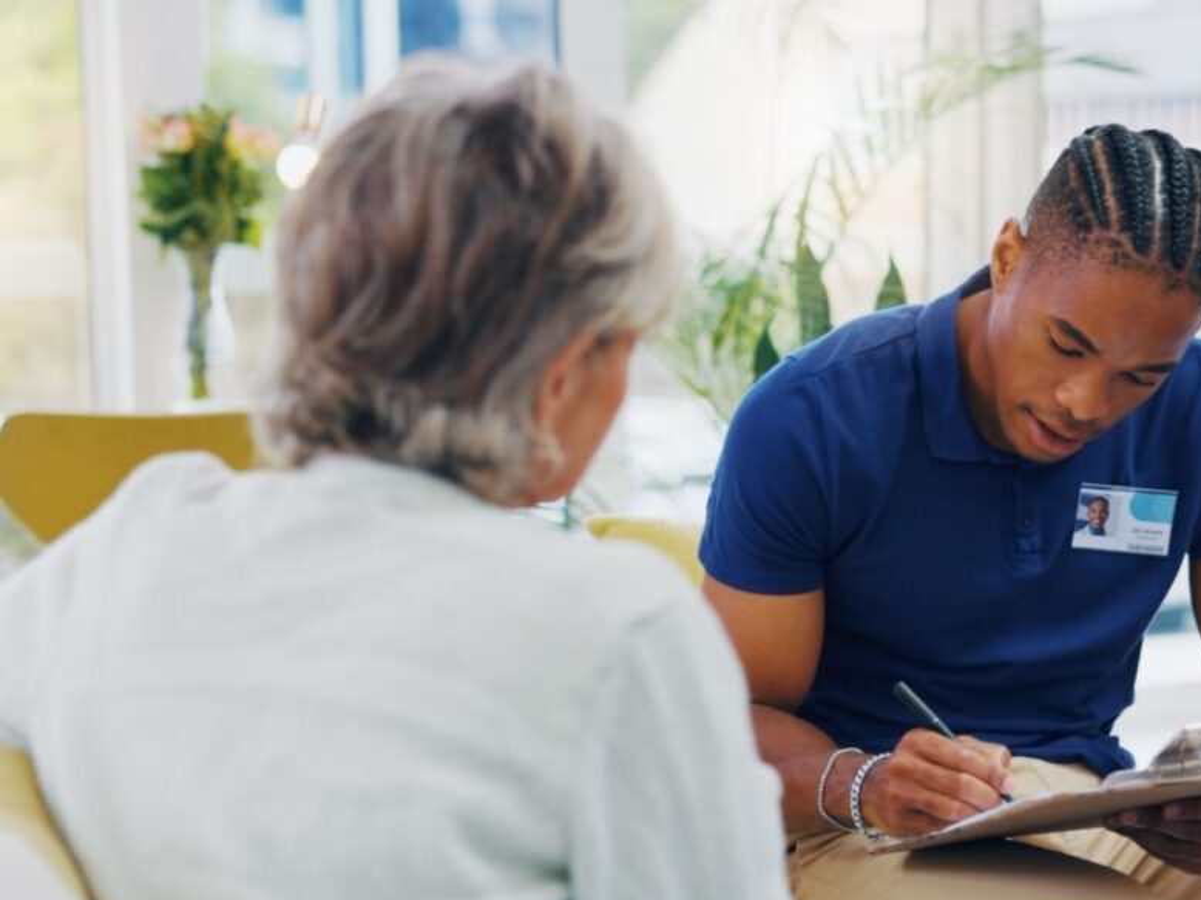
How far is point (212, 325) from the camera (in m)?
3.979
